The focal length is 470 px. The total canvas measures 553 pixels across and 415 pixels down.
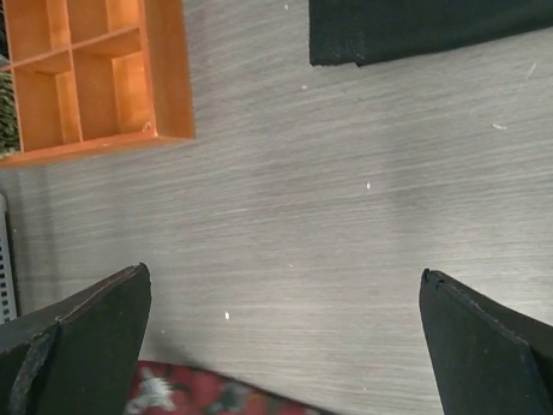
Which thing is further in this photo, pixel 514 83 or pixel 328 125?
pixel 328 125

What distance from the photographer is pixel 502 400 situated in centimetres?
8.9

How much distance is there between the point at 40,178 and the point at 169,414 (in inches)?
11.43

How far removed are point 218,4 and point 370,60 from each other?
0.148 meters

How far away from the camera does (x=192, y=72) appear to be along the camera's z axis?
0.413 meters

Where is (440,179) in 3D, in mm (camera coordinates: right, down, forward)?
(113, -19, 320)

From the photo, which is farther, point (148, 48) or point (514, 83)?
point (148, 48)

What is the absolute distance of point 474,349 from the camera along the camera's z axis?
0.103 m

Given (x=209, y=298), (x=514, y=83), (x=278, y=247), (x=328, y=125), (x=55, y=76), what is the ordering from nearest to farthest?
(x=514, y=83) → (x=328, y=125) → (x=278, y=247) → (x=209, y=298) → (x=55, y=76)

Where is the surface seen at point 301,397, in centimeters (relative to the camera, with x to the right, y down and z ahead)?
(2.1, 15.9, 38.5)

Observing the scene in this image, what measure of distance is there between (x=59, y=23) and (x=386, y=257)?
0.400m

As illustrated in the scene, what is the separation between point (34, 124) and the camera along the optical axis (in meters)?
0.466

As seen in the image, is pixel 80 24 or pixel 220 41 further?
pixel 80 24

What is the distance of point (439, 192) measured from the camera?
1.052 ft

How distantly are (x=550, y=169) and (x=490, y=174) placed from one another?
0.115 feet

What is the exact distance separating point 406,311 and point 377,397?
7.4 cm

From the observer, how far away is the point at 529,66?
0.948ft

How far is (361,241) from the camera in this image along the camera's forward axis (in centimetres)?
35.0

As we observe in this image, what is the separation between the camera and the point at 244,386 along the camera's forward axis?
1.347 feet

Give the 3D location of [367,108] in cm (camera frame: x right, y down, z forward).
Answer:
(6.6, -7.1, 34.1)

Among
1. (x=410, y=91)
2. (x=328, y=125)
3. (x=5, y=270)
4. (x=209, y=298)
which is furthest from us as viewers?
(x=5, y=270)

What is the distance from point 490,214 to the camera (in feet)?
1.004

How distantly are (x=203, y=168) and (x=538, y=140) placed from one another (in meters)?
0.261
